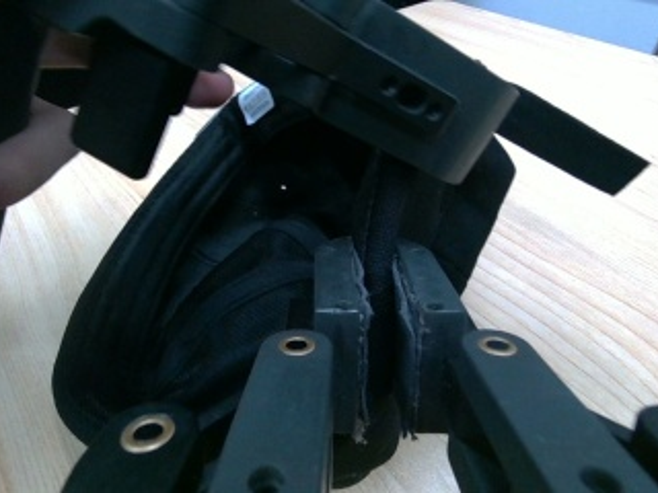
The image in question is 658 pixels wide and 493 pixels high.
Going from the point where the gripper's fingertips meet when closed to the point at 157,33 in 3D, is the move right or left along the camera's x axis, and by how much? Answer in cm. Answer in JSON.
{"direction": "left", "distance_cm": 3.6}

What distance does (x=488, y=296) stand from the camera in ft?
0.729

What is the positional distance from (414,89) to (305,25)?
0.019m

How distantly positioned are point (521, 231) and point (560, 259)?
2.7 cm

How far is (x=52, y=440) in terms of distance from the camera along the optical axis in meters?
0.177

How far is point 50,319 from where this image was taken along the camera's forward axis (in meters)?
0.221

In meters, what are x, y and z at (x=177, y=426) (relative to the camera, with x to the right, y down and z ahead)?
(-0.019, 0.022, 0.055)

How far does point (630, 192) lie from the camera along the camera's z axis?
28.0 centimetres

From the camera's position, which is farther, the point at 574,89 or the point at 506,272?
the point at 574,89

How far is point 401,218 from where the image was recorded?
0.096 metres

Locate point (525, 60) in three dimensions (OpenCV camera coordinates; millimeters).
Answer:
(194, -184, 438)

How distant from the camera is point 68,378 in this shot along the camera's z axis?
16.7 centimetres

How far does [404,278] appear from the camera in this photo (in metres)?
0.088

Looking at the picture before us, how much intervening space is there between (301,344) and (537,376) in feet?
0.112

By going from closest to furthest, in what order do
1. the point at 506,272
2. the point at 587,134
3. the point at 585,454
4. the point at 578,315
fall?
1. the point at 585,454
2. the point at 587,134
3. the point at 578,315
4. the point at 506,272

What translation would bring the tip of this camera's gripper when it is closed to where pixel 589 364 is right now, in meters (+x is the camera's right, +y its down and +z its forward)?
(0.104, 0.045, 0.081)

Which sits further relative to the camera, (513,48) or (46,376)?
(513,48)

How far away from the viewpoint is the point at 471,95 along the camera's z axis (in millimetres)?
72

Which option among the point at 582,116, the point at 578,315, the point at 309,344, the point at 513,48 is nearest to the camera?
the point at 309,344

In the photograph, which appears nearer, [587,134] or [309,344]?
[309,344]

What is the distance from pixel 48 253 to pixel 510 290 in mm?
256

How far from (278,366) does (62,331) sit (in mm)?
195

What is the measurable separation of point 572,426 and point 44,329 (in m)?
0.236

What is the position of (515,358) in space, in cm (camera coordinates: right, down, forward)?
(2.7, 1.6, 6.4)

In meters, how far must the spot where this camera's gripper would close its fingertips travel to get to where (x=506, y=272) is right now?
0.148

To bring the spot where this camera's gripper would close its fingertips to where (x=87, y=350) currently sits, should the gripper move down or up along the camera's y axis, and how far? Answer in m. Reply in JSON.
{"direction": "down", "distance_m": 0.033}

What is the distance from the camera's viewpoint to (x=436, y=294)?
0.080m
